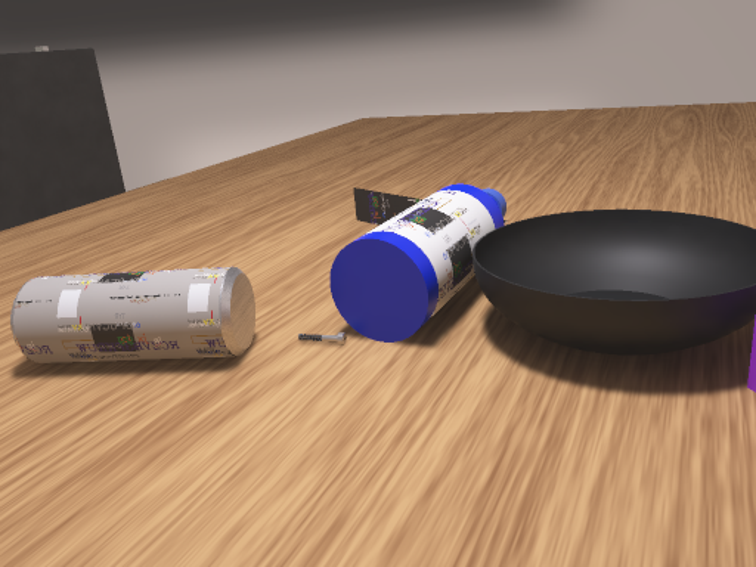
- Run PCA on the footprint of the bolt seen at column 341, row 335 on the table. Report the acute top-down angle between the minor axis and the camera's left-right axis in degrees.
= 72
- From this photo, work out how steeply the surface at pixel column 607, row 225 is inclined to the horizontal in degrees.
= 79
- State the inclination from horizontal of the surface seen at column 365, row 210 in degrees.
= 90
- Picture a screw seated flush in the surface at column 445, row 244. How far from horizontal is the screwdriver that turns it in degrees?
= 33
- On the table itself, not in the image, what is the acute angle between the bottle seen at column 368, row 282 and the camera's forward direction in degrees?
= 30
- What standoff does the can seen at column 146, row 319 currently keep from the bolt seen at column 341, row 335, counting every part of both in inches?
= 1.1
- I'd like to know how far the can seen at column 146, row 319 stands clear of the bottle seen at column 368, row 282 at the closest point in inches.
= 2.0
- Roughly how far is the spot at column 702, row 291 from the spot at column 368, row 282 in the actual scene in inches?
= 7.9
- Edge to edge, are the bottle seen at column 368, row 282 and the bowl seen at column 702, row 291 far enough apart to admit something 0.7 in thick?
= no
